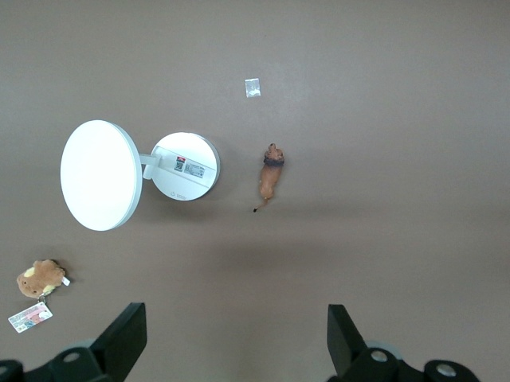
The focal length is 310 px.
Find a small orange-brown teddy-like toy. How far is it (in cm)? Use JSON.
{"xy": [37, 282], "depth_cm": 57.0}
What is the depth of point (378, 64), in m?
0.515
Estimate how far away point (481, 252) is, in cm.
56.4
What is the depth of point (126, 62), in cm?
52.9
